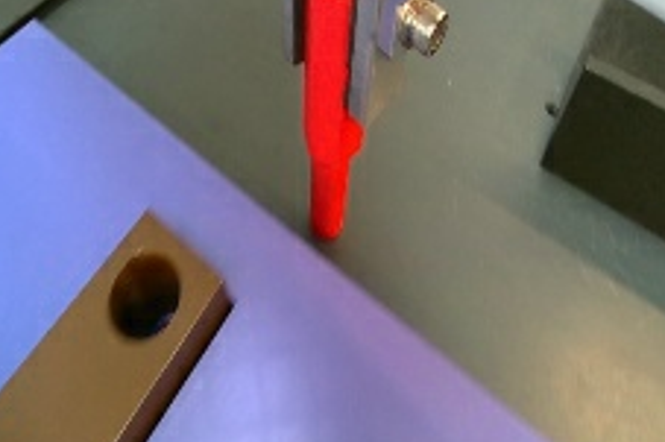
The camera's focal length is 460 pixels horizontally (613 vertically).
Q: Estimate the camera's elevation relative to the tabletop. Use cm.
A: It's 17.3 cm up.
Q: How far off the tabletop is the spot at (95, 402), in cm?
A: It's 6.3 cm up.
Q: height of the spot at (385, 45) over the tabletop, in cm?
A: Its height is 9.6 cm.
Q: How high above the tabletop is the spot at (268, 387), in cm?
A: It's 5.3 cm up.
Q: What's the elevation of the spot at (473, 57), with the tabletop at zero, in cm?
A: It's 0.0 cm up.
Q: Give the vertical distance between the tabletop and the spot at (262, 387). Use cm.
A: Its height is 5.3 cm.
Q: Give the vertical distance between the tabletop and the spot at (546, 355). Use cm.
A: Its height is 0.0 cm.
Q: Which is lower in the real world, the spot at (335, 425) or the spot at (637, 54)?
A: It's the spot at (637, 54).
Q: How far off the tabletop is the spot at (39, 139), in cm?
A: Its height is 5.4 cm.
